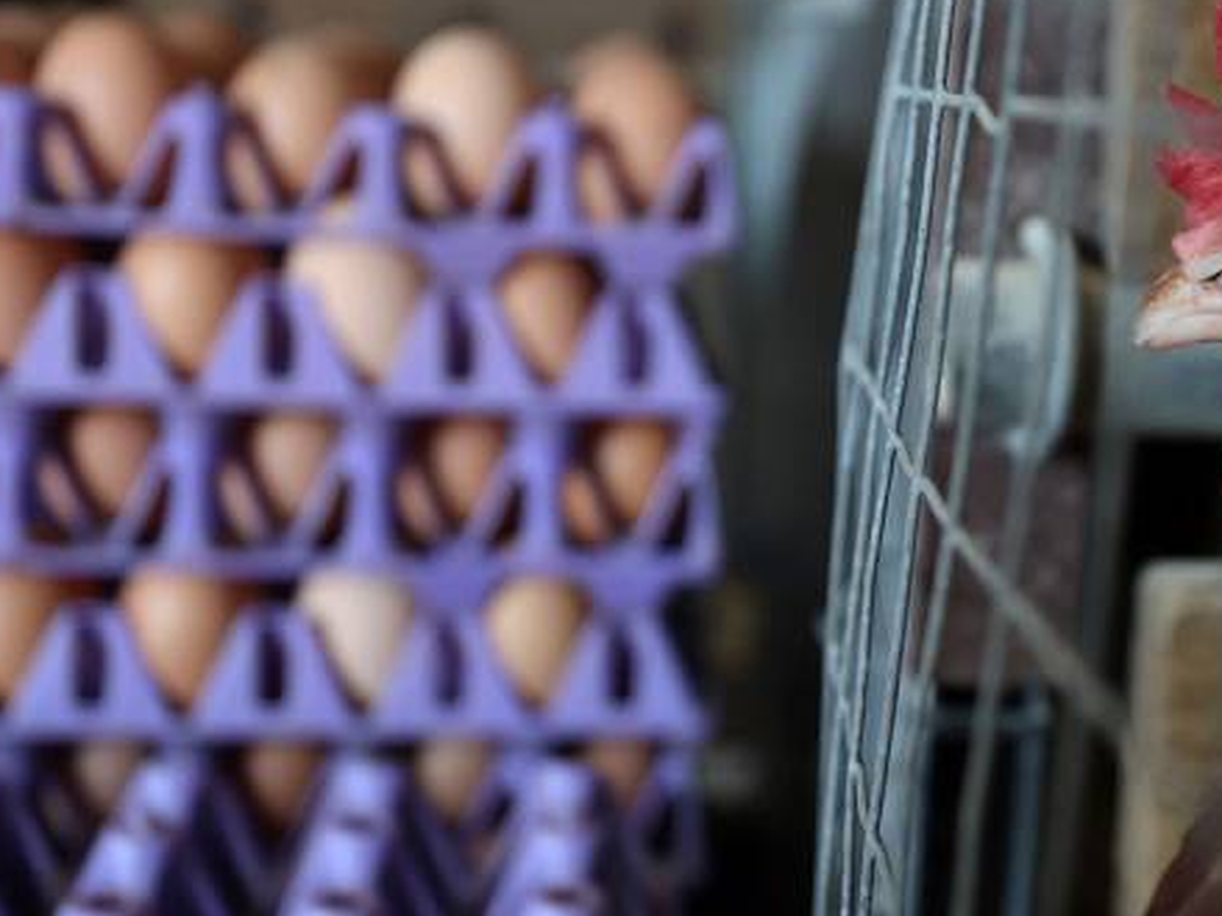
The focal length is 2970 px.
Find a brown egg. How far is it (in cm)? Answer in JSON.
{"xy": [107, 90], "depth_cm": 79.9}
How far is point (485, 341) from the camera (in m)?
0.78
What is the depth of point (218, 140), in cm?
78.0
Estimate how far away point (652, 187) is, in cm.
80.2
